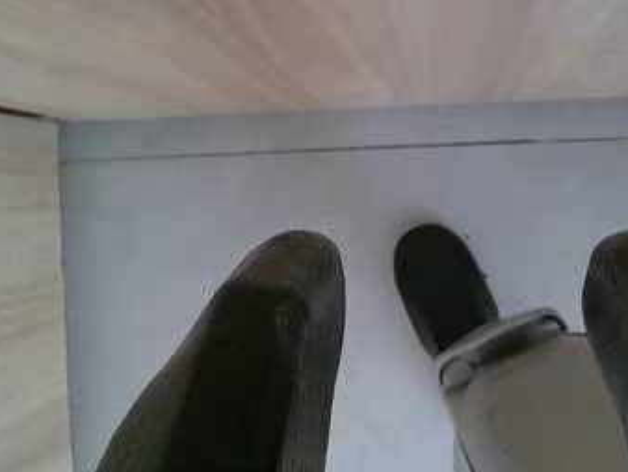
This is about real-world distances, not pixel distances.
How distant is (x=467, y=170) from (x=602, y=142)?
0.119m

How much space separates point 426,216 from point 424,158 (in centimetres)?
5.0

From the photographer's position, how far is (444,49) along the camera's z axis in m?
0.400

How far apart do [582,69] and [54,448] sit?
0.516m

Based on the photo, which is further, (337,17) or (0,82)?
(0,82)

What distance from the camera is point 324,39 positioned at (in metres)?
0.373

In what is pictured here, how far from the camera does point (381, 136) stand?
2.134 ft

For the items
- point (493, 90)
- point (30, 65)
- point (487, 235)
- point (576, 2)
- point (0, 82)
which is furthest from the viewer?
point (487, 235)

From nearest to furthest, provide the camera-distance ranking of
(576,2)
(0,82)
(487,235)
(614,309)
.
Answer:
(614,309)
(576,2)
(0,82)
(487,235)

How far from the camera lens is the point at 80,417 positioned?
0.717 meters

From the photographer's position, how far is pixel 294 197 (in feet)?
2.194

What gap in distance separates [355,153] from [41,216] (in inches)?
10.30

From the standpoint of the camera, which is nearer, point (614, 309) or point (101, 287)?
point (614, 309)

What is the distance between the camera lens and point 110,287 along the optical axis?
2.305 ft

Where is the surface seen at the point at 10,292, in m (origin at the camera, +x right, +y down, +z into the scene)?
(-0.226, 0.042, 0.605)

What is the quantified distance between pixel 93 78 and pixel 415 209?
11.54 inches

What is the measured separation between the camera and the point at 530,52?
40.5 cm

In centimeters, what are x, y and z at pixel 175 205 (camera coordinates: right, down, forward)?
(-11.9, -2.8, 68.5)

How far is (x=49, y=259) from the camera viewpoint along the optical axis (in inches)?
25.83

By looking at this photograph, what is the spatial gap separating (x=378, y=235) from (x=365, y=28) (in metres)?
0.327

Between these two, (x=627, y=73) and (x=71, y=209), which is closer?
(x=627, y=73)

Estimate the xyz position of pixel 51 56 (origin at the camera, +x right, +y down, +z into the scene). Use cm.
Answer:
(-13.4, -9.3, 40.6)

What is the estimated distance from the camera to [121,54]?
40.4 centimetres
